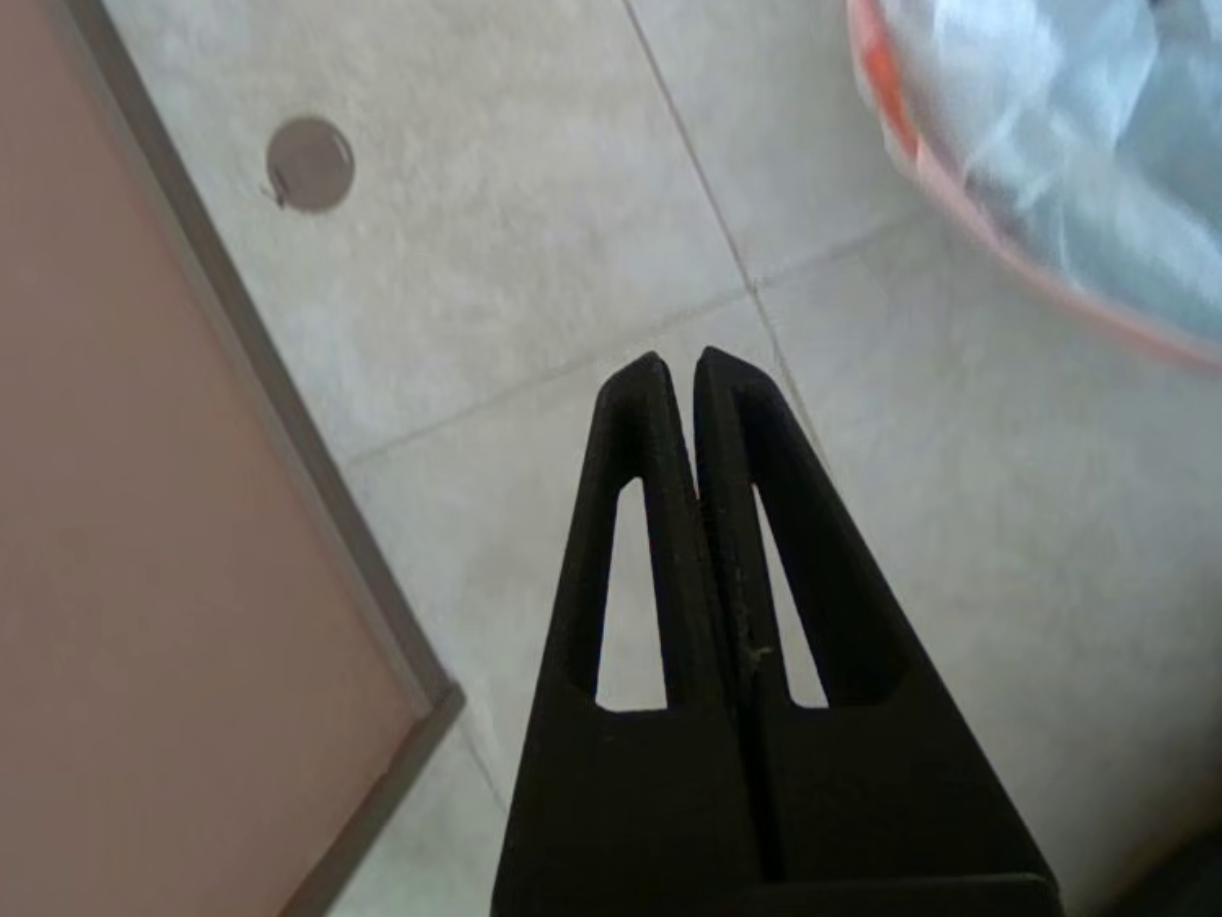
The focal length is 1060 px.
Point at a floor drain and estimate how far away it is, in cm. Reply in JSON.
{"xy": [310, 163], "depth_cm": 67.7}
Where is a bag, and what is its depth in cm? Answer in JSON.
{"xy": [1186, 79], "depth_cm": 33.7}
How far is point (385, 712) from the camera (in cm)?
69.8
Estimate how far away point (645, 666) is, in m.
0.708
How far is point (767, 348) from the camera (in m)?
0.639
